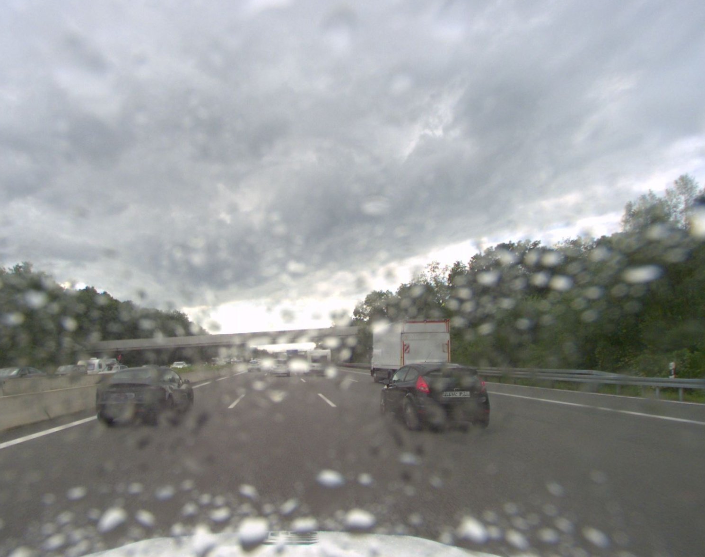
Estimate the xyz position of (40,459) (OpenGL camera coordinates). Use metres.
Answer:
(-4.91, -2.75, -6.15)

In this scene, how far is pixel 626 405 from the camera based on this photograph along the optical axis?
48.7 ft

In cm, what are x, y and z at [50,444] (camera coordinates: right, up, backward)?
(-581, -307, -759)

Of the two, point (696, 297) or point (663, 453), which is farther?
point (696, 297)

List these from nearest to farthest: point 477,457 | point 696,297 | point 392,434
point 477,457 < point 392,434 < point 696,297

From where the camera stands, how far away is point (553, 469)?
6.29 meters

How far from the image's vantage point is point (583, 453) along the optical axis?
7.39m

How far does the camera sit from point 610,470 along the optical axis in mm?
6260

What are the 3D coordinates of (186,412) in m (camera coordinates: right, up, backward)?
(-5.03, -3.92, -12.74)

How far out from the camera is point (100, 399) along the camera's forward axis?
8.26 meters

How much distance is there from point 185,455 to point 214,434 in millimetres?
2159

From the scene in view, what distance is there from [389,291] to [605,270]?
33.5 ft

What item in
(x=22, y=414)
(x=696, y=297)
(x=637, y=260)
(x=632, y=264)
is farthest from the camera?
(x=637, y=260)

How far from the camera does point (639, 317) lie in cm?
2441

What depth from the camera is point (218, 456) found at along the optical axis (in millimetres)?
6630

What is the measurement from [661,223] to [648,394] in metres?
8.50

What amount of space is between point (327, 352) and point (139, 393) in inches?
1349

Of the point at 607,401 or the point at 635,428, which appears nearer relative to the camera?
the point at 635,428

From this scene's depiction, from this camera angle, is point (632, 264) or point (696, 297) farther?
point (632, 264)

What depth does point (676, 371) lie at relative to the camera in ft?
59.8

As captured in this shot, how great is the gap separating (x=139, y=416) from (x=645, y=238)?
25.1 m

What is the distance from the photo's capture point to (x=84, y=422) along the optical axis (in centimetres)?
813

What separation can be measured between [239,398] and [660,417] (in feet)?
42.9
